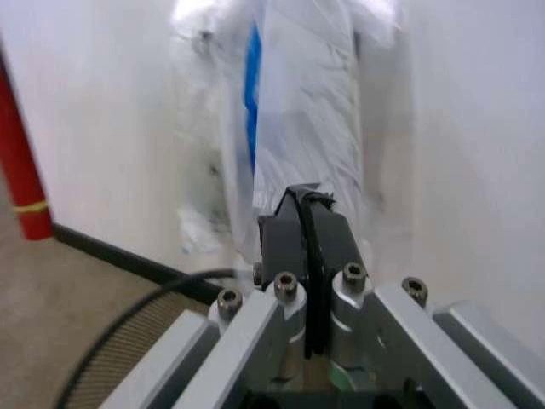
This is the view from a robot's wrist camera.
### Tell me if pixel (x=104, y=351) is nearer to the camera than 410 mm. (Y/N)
N

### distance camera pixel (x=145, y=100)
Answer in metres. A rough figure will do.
Depth: 0.58 m.

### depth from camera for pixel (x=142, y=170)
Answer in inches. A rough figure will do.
Approximately 25 in.

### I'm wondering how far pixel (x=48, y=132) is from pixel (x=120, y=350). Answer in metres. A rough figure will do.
Around 0.51 m.

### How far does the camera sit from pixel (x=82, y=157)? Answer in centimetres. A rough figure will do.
Around 72 cm.

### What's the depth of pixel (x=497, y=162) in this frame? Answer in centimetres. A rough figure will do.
37 cm or so.

